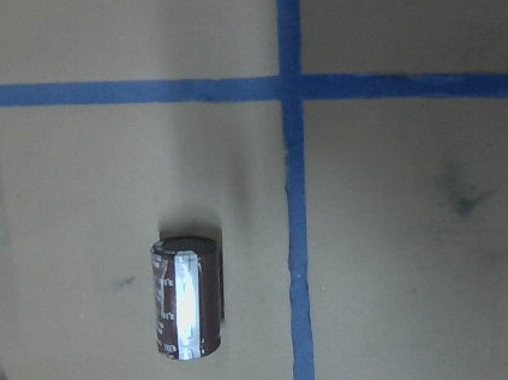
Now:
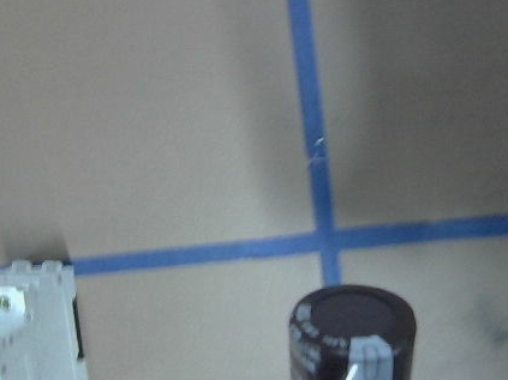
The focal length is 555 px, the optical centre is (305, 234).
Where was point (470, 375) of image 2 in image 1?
[429, 245]
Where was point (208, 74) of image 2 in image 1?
out of view
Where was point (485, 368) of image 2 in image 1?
[446, 238]
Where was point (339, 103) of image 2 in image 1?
out of view
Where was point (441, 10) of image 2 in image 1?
out of view
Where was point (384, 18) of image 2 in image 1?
out of view
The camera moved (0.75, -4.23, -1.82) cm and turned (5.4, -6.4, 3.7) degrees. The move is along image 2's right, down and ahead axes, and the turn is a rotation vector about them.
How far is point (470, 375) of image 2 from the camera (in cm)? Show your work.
Match in image 1: (429, 245)
Lens distortion: small
With the camera's turn undone = (429, 245) rotated by (-5.4, 6.4, -3.7) degrees = (499, 288)
Parallax in y = 288 - 375 = -87 px
Pixels from centre = 288 - 234 = 54 px
Depth = (focal length * move down - pixels from centre * move ahead) / parallax = (555 * (-4.23) - 54 * (-1.82)) / (-87) = (-2347.65 - (-98.28)) / (-87) = -2249.37 / (-87) = 25.9 cm
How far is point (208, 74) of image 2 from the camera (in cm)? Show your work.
Match in image 1: out of view, so can't triangulate
Estimated depth ~ 24.6 cm
